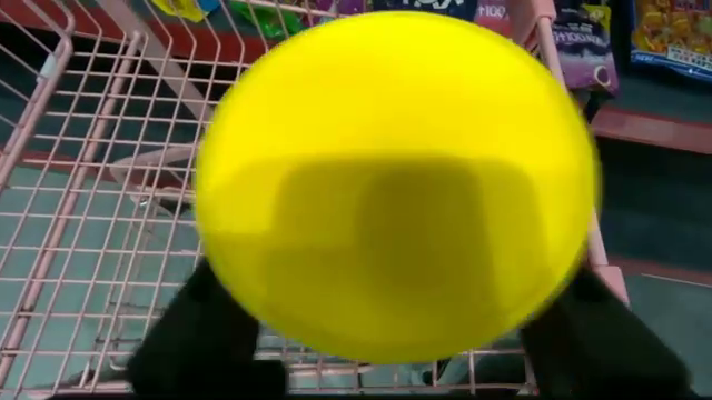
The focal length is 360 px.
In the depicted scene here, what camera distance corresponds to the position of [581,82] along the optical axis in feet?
1.515

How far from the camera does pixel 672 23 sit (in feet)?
1.614

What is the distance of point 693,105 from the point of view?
0.485 meters

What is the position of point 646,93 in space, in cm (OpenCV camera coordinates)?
(39.1, -15.3, 48.3)

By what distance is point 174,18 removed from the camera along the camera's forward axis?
45.9cm

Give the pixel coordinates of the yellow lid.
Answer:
(395,183)

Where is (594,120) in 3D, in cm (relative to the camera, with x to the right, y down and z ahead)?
(32.2, -11.7, 48.5)

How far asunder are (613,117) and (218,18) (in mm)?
539

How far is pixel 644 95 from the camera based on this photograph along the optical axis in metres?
0.482

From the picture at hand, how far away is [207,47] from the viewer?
470 millimetres

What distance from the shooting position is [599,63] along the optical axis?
0.473 m

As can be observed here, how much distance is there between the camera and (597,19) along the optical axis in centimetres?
51.0
